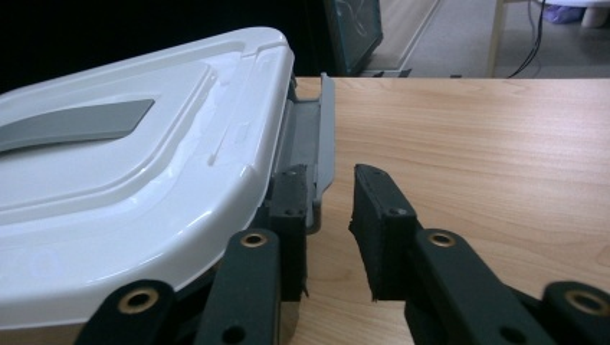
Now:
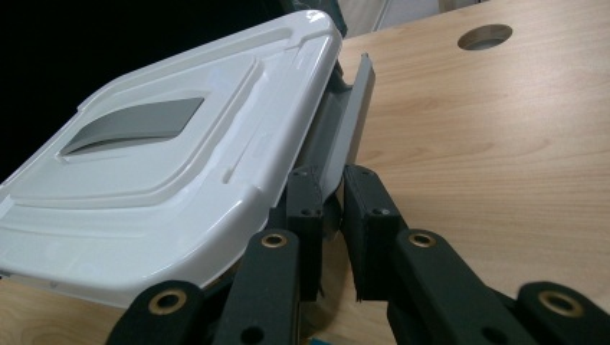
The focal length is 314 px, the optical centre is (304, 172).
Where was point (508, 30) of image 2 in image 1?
out of view
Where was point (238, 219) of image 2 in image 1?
moved
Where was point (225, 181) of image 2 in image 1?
moved
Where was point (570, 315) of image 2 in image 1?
on the gripper
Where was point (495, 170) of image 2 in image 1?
out of view
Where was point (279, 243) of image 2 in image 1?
on the gripper
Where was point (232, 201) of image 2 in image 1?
moved
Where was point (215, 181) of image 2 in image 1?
moved
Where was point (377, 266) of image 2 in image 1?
on the gripper
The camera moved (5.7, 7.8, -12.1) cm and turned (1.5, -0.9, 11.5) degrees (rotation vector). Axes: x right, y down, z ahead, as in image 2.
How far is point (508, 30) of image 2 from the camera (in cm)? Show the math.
Match in image 1: out of view, so can't triangulate
Depth: about 32.2 cm
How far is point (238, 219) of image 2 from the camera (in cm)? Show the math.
Match in image 1: it moved, so can't triangulate
Depth: about 9.1 cm
